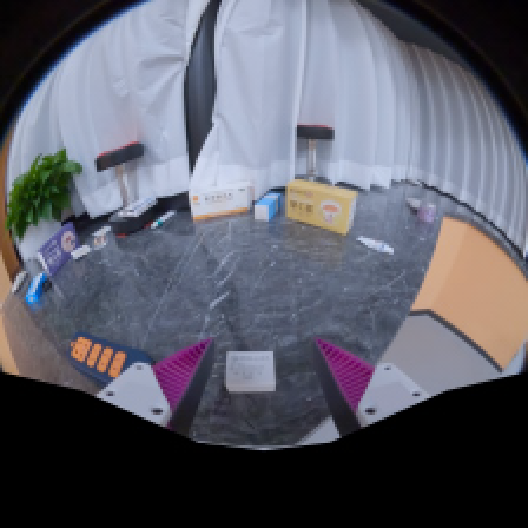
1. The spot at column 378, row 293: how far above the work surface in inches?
0.0 inches
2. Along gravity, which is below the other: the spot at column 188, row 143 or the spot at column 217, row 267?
the spot at column 217, row 267
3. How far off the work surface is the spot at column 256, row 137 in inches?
8.6 inches
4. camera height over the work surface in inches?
9.2 inches
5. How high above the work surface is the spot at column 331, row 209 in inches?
2.2 inches
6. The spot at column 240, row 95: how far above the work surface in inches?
13.9 inches
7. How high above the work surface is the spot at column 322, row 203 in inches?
2.7 inches
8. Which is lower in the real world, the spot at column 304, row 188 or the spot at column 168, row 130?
the spot at column 304, row 188
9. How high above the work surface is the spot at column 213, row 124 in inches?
10.6 inches
